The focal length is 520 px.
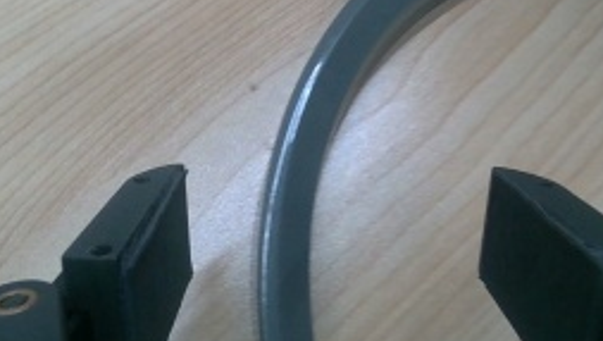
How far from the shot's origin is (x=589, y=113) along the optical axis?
155mm

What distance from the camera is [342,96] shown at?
0.140m

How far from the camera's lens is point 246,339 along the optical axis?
0.126m

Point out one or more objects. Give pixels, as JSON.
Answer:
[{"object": "dark grey ring", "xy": [291, 191]}]

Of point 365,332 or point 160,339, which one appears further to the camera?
point 365,332

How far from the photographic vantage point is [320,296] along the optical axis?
13.1 cm

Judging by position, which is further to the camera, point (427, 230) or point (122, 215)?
point (427, 230)

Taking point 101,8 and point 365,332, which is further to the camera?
point 101,8

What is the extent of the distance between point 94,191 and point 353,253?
2.81 inches

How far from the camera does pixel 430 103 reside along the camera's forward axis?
0.502 feet

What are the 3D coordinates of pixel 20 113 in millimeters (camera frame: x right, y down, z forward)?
(-80, -16, 144)

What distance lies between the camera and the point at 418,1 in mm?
153

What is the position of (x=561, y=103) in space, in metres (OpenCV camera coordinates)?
(0.077, -0.020, 0.156)

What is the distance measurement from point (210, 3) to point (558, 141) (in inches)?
4.41

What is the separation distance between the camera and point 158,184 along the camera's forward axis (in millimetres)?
92

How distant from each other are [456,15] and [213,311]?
0.116 meters

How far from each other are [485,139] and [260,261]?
0.243ft

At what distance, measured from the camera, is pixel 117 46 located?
0.154 metres
